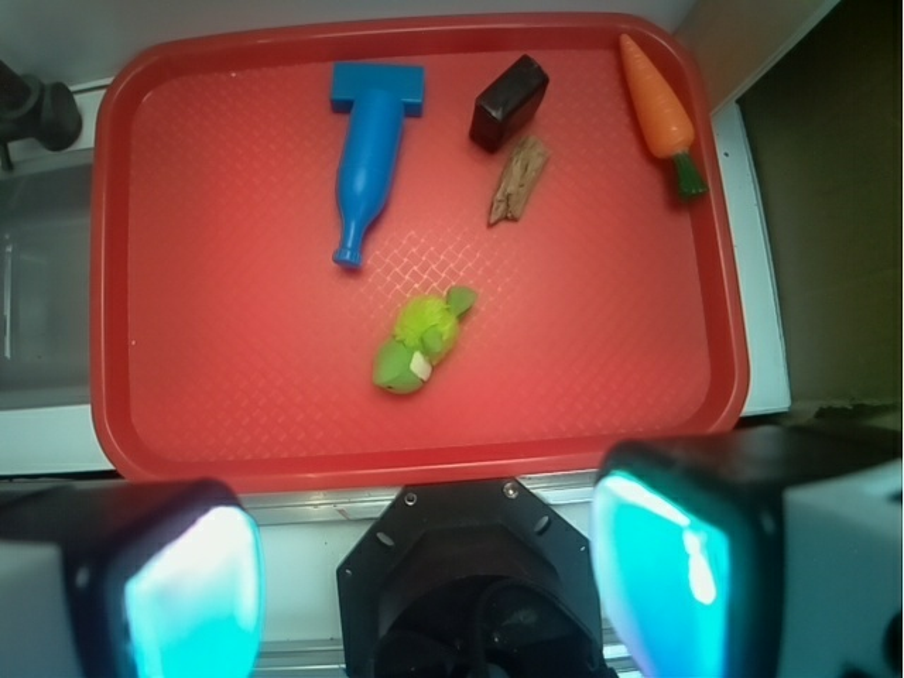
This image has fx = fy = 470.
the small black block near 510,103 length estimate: 58 mm
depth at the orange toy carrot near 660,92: 290 mm
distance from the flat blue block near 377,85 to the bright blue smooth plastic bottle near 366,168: 63 mm
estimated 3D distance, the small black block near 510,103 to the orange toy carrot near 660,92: 109 mm
